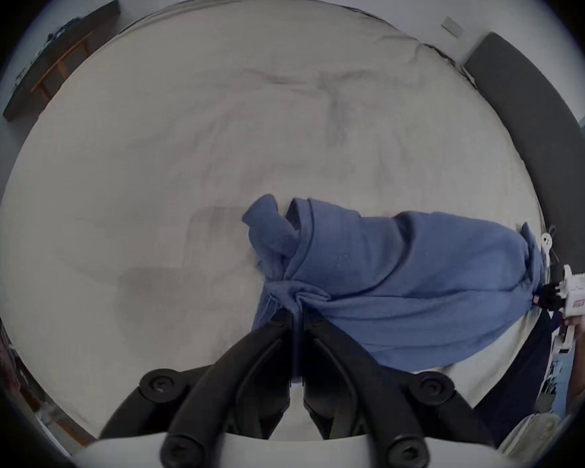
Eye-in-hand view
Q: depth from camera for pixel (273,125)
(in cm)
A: Roughly 14.7 centimeters from the viewpoint.
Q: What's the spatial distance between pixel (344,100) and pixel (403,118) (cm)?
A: They're about 8.5 centimeters apart.
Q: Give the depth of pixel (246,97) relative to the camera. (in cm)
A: I'd estimate 15.1 centimeters.
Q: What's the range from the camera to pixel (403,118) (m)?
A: 0.185 meters, roughly.
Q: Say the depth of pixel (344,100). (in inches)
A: I'd estimate 6.8 inches.
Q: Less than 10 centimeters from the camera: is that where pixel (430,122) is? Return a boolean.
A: False
